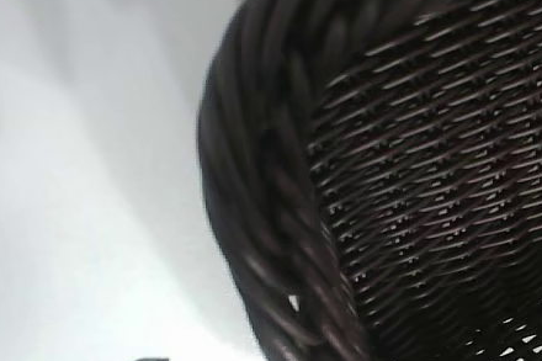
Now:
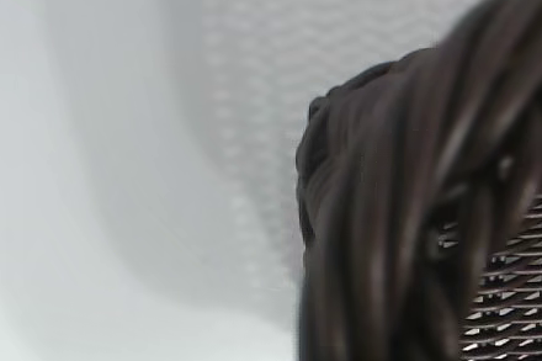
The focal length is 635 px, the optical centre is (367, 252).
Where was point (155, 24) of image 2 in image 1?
out of view
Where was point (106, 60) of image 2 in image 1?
out of view
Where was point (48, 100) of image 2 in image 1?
out of view
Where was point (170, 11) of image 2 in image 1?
out of view
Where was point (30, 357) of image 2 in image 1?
[48, 144]
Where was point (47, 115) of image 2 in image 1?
out of view
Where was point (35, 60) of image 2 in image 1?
out of view
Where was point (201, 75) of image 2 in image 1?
out of view
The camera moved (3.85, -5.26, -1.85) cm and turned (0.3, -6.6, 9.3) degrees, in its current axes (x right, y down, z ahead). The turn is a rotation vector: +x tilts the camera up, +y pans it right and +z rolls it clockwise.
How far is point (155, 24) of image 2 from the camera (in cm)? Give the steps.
In image 1: out of view, so can't triangulate
Estimated depth ~ 20.5 cm
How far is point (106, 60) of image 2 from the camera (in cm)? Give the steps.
In image 1: out of view, so can't triangulate
Estimated depth ~ 20.3 cm
